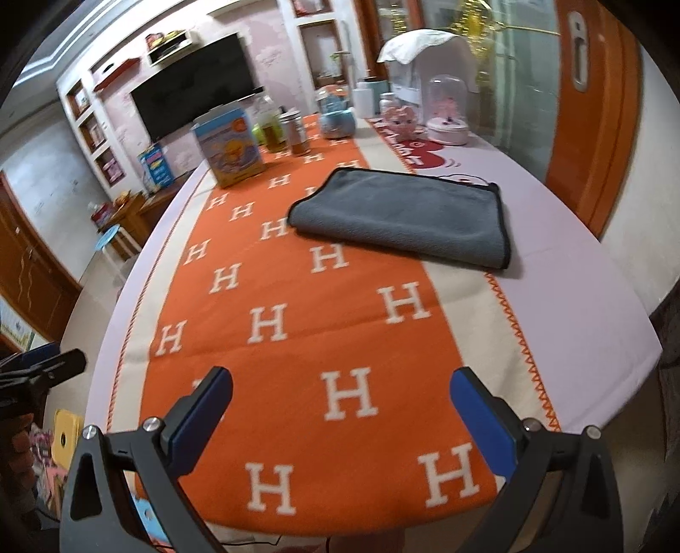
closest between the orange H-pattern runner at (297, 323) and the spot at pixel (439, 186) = The orange H-pattern runner at (297, 323)
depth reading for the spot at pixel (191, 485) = 6.8 inches
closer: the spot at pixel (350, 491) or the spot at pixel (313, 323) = The spot at pixel (350, 491)
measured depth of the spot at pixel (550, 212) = 12.3 inches
